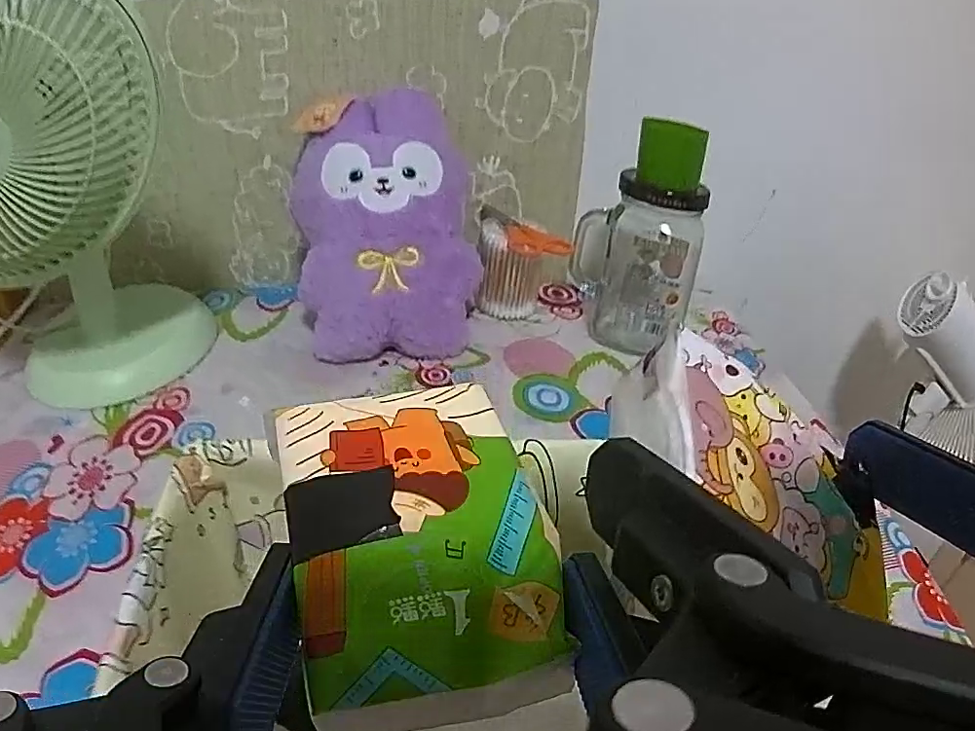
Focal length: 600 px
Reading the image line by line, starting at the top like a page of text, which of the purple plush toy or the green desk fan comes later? The purple plush toy
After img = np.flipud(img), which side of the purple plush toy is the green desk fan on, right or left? Left
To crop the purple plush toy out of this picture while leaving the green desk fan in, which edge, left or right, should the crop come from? Right
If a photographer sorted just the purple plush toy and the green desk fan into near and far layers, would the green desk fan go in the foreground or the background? The foreground
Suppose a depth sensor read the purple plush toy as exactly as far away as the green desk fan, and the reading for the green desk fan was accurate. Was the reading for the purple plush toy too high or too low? Too low
